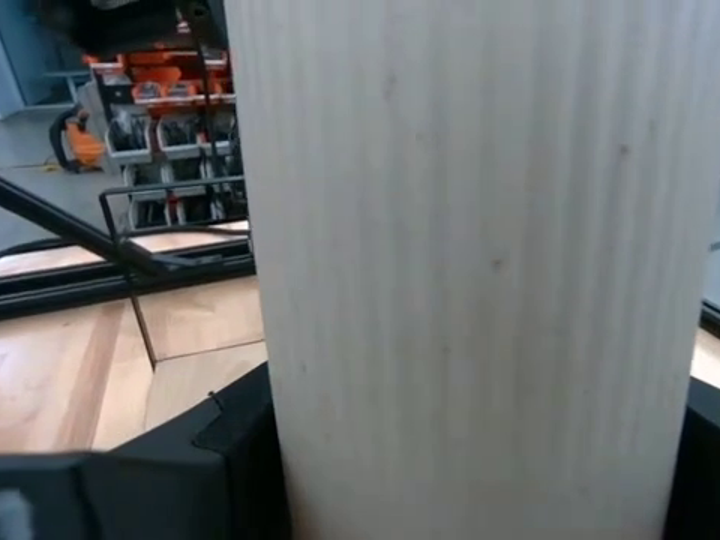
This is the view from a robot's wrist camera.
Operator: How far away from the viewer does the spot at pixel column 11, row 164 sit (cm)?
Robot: About 374.7 cm
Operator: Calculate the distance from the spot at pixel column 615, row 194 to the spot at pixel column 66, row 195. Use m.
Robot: About 3.701 m
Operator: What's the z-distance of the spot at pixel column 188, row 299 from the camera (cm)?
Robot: About 55.0 cm
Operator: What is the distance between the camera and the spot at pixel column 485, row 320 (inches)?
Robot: About 2.0 in
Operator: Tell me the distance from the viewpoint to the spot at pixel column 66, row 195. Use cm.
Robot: About 321.4 cm
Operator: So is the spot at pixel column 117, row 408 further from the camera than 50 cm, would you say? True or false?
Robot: False
